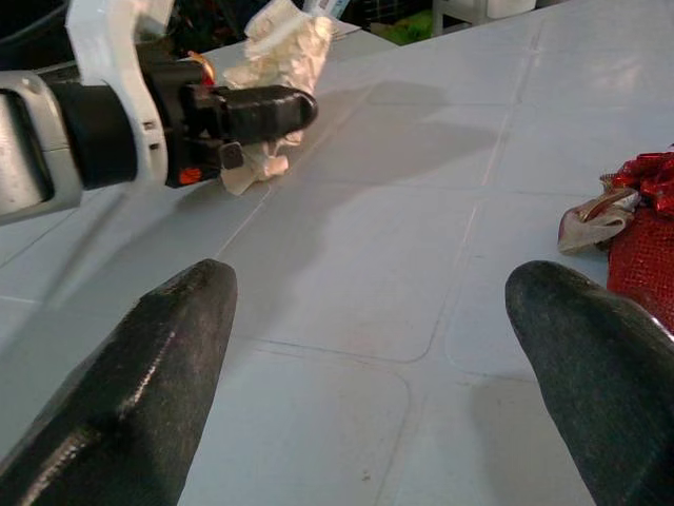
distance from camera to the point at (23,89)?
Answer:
16.0cm.
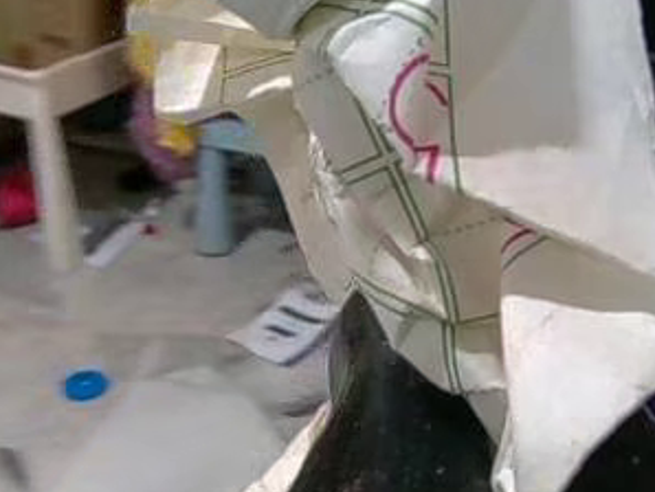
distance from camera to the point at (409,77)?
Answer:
6.6cm.
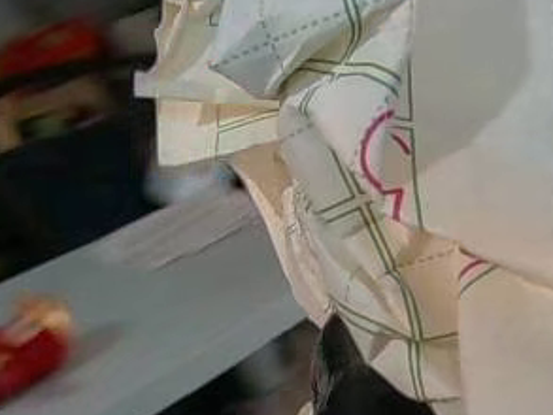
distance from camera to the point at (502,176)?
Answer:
6.9cm.
